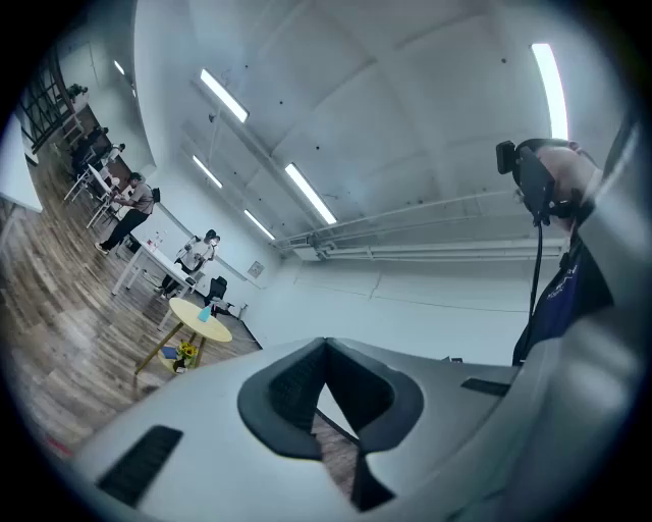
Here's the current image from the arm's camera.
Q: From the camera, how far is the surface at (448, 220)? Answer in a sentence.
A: The surface at (448, 220) is at a depth of 234.6 cm.
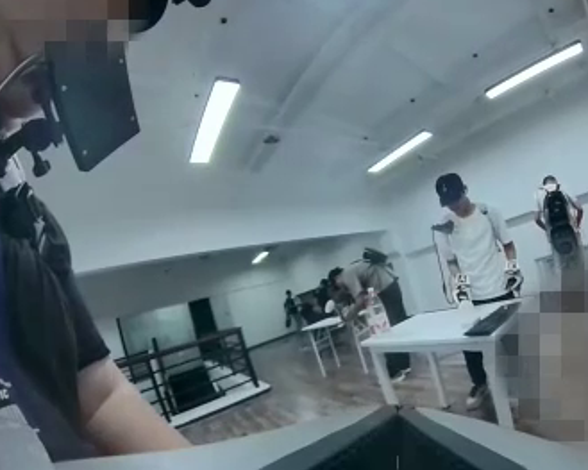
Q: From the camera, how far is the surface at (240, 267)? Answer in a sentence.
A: The surface at (240, 267) is at a depth of 735.3 cm.
